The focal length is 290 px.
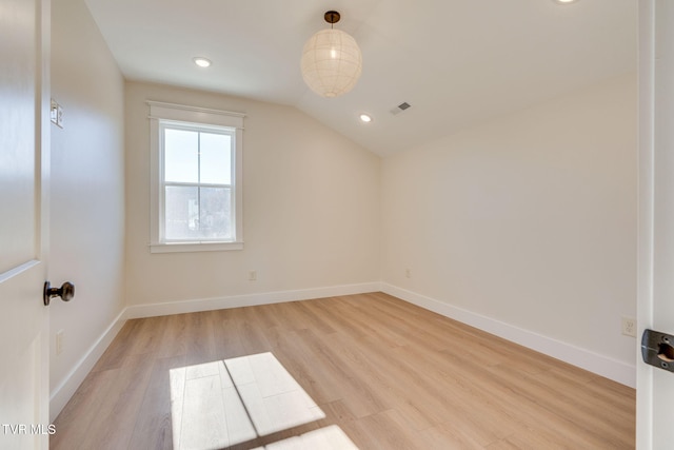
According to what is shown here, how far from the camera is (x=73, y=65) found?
1.89 m

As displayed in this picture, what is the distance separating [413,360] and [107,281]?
106 inches

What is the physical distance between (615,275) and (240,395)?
8.70 ft

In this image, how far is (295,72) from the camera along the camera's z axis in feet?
9.91

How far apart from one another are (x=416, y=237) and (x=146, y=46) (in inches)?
136

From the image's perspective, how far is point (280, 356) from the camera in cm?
237

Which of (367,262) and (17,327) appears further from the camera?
(367,262)

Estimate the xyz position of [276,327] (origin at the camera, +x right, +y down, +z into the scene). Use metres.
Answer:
(-0.62, 1.05, 2.99)

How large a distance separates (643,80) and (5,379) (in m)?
1.28

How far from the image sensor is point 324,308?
3.62 metres

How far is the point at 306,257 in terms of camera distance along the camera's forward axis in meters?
4.05

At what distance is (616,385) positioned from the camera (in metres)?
1.95

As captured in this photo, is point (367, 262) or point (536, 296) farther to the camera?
point (367, 262)

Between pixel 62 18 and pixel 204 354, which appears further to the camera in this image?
pixel 204 354

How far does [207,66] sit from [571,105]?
3.22 metres

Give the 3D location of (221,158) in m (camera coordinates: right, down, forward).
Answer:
(-1.44, -0.83, 3.66)

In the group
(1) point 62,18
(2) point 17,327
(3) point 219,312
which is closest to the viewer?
(2) point 17,327

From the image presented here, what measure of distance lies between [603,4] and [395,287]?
11.1ft

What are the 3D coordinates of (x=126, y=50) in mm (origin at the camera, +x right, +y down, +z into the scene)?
(-1897, -1578, 2639)

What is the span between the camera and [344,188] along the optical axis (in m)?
4.28

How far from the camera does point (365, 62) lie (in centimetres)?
268

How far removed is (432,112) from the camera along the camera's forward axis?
3.02 metres

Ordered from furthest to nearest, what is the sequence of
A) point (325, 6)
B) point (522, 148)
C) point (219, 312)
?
point (219, 312) → point (522, 148) → point (325, 6)
